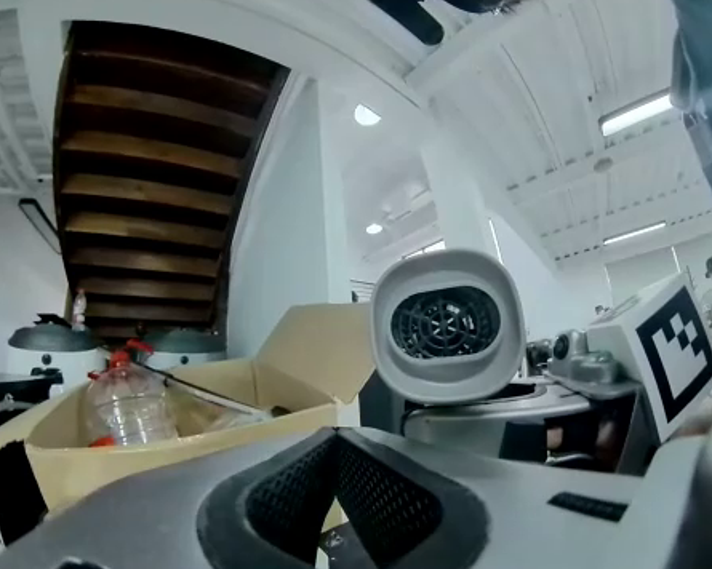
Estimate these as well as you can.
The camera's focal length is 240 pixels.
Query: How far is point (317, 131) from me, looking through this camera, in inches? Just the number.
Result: 41.2
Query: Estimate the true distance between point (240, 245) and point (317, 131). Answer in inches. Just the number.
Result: 54.8
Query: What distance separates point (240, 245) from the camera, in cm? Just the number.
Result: 206.5
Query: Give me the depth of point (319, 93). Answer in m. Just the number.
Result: 1.130
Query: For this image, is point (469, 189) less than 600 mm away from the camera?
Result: no
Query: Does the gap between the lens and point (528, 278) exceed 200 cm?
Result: yes
